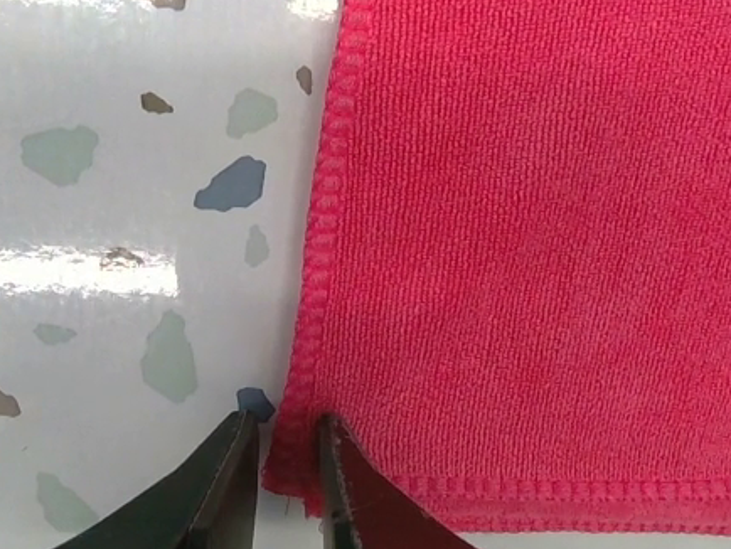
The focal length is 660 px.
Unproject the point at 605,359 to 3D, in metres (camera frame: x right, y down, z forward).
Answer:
(0.053, 0.019, 0.147)

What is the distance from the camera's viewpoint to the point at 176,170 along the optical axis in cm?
13.2

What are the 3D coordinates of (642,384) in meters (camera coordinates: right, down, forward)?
(0.062, 0.025, 0.150)

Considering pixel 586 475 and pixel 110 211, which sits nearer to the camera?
pixel 110 211

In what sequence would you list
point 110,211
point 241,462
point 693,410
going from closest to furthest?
1. point 241,462
2. point 110,211
3. point 693,410

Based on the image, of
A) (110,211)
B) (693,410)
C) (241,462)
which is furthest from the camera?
(693,410)

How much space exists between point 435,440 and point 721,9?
0.10 metres

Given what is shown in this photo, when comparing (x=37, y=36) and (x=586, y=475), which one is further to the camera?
(x=586, y=475)

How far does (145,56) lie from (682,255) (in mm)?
117

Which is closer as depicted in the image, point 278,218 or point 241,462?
point 241,462

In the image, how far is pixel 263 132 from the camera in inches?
5.19

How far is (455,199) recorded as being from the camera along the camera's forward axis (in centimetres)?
13.7

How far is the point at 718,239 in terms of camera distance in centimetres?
14.3

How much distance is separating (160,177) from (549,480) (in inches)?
4.35

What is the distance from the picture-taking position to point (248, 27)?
0.13 metres

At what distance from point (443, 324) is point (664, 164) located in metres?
0.06

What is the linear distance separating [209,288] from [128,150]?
3.2 cm

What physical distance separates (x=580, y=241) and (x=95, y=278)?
0.335 ft

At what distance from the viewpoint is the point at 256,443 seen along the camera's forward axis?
12.7 centimetres

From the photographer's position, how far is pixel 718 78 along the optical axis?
5.33 inches

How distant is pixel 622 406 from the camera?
0.495 feet

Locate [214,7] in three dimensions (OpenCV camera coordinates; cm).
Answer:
(-2.9, -5.0, 12.5)

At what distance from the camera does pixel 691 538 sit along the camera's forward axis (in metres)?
0.17
